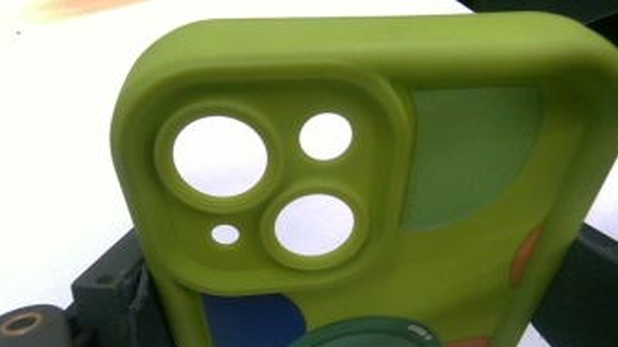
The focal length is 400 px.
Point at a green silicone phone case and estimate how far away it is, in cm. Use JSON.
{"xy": [347, 336], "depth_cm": 7.8}
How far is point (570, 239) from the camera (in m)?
0.067
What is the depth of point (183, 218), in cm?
6.1
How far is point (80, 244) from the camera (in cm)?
20.7
